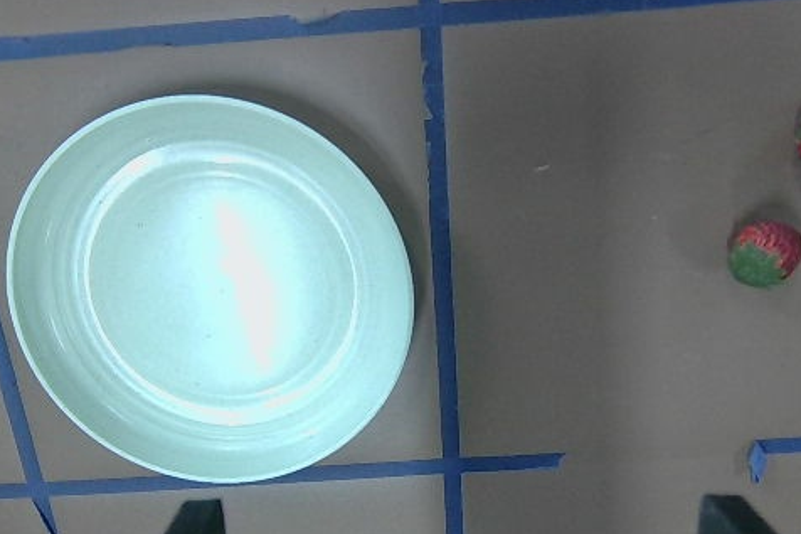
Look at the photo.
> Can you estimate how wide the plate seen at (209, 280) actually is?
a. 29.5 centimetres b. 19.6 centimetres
b
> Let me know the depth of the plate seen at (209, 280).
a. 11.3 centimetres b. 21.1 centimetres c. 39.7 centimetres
c
